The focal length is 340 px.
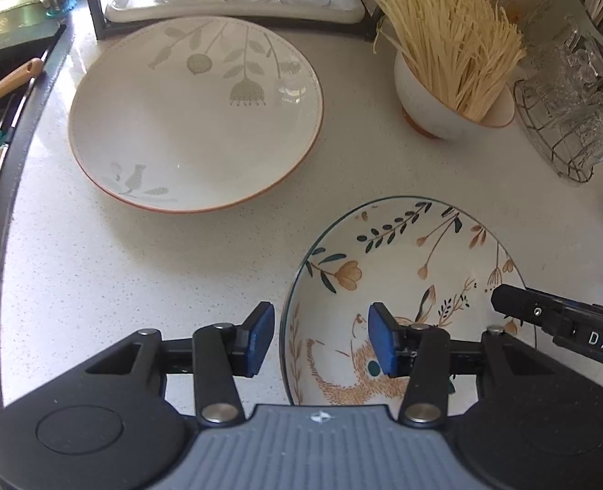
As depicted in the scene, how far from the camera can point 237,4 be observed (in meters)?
0.269

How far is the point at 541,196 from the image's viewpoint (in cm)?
30.7

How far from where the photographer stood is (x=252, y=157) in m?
0.242

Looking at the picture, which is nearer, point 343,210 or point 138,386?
point 138,386

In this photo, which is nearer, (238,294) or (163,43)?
(238,294)

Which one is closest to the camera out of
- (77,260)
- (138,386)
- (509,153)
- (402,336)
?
(138,386)

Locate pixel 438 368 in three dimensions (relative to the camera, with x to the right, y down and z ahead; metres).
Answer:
(0.033, 0.031, 0.076)

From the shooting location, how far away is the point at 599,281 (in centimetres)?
29.5

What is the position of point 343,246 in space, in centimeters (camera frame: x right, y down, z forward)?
(2.4, 0.1, 19.5)

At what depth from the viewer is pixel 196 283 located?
208 millimetres

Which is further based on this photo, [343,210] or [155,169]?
[343,210]

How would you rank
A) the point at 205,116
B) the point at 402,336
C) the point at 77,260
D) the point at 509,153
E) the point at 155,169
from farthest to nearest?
1. the point at 509,153
2. the point at 205,116
3. the point at 155,169
4. the point at 77,260
5. the point at 402,336

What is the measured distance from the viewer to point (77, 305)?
0.185m

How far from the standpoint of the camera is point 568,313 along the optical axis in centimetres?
14.8

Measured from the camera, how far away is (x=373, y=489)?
42 millimetres

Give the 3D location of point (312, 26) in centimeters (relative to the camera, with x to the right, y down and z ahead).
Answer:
(0.8, -21.9, 29.7)

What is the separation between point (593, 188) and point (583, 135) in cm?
13.0

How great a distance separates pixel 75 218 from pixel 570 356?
17.55 inches

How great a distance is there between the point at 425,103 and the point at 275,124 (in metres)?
0.114

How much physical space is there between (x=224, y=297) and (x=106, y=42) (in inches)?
10.65

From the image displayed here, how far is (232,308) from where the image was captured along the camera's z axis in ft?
0.683

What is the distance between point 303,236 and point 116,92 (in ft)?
0.601

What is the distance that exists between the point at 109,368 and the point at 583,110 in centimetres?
43.9
